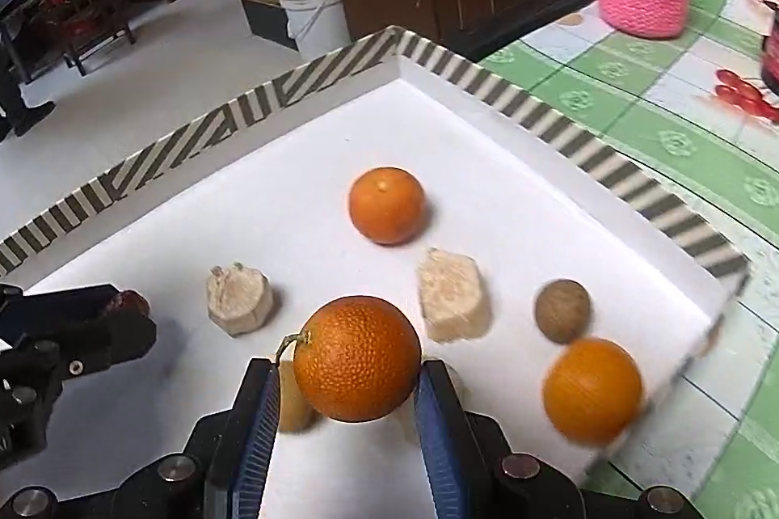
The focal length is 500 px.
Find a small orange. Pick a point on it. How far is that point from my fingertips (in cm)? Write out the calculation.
Where the fingertips would meet: at (348, 382), depth ≈ 12.9 cm
Small orange: at (386, 201), depth ≈ 19.6 cm
Ahead = object depth - fingertip depth = 19.6 - 12.9 = 6.7 cm
Right of the fingertips ≈ 1.6 cm
Down from the fingertips ≈ -5.4 cm
Distance = sqrt(ahead^2 + right^2 + down^2) = sqrt(6.7^2 + 1.6^2 + (-5.4)^2) = 8.8 cm
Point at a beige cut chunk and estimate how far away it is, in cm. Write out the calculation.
Position in the image: (453, 300)
Edge pixels: (449, 253), (459, 338)
Span in pixels = sqrt((459 - 449)^2 + (338 - 253)^2) = 86 px
Real span ≈ 3.1 cm
Depth = focal length * real span / span in pixels = 500 * 3.1 / 86 = 18.0 cm
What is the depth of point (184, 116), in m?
1.854
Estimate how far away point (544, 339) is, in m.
0.170
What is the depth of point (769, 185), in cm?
19.4
